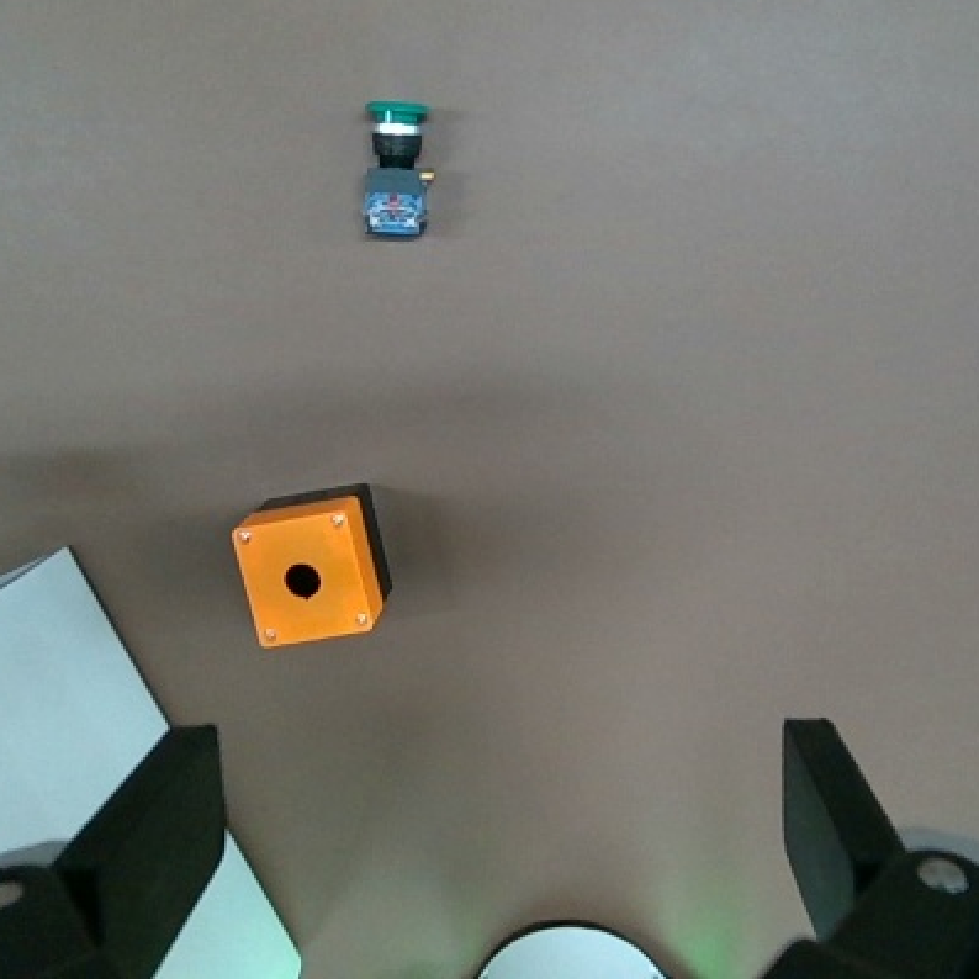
Give me the width of the orange box at pixel [309, 553], please. (Unit: centimeters) Just the number. Answer: 8.3
Range to the orange box at pixel [309, 553]? (Unit: centimeters) Just the number. Answer: 57.4
